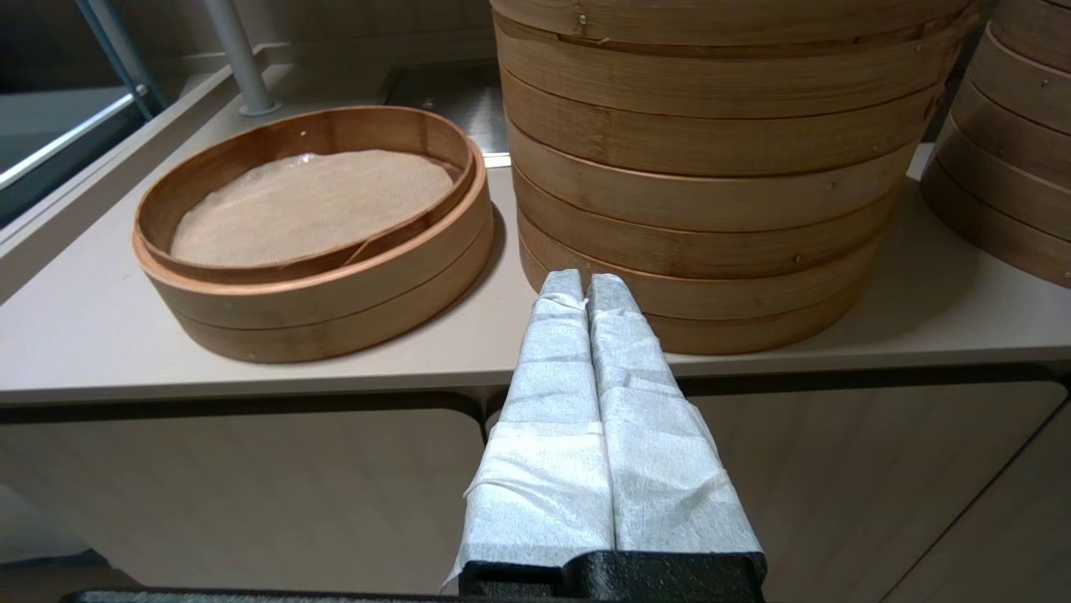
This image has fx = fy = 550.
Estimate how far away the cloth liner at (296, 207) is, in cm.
46.0
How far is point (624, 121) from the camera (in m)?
0.278
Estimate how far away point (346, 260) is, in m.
0.357
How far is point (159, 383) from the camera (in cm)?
38.0
